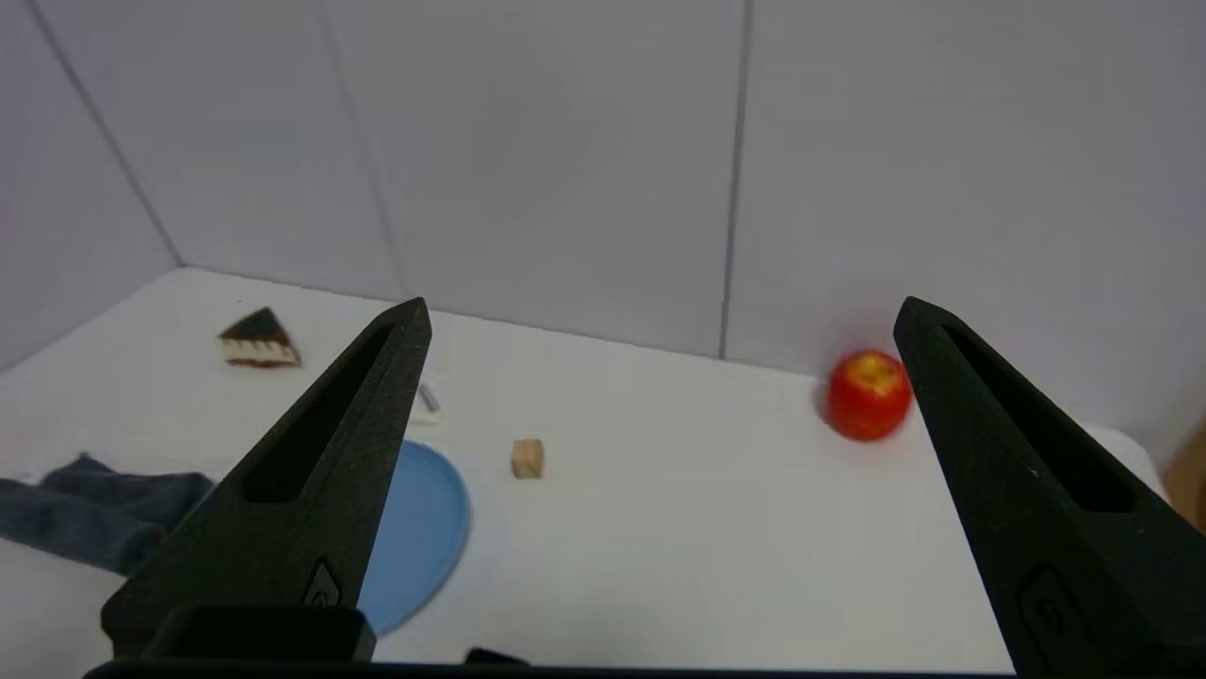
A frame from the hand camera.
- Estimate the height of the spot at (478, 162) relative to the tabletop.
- Roughly 206 mm.
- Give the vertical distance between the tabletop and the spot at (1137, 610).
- Roughly 384 mm.
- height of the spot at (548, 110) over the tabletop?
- Roughly 263 mm.
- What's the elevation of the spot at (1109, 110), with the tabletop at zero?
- Roughly 291 mm.
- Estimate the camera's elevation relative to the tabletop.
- Roughly 444 mm.
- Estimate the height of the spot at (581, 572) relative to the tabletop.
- Roughly 0 mm.
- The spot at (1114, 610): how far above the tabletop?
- Roughly 382 mm.
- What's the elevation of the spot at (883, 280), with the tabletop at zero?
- Roughly 131 mm.
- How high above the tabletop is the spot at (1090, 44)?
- Roughly 332 mm.
